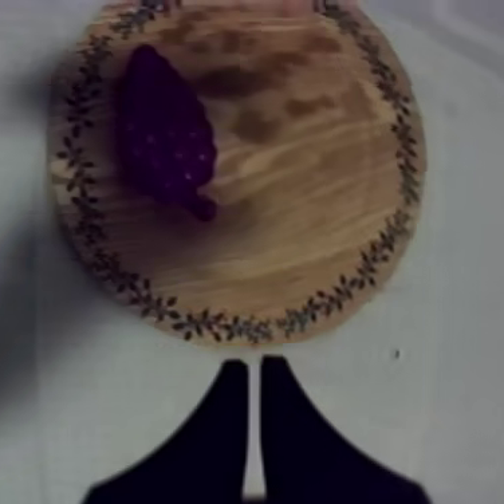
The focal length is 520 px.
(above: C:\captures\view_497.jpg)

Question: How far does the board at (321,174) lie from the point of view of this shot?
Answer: approx. 0.405 metres

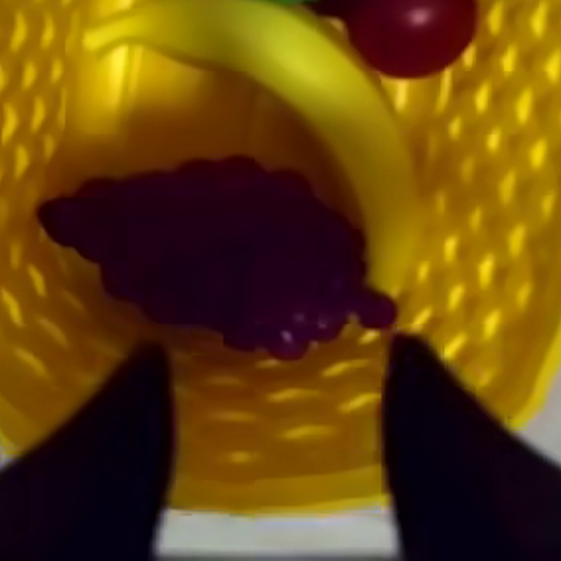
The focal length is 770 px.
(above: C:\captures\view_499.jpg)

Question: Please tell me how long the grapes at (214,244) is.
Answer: approx. 0.120 metres

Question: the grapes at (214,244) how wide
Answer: approx. 0.060 metres

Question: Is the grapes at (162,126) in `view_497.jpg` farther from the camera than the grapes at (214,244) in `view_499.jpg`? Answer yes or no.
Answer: yes

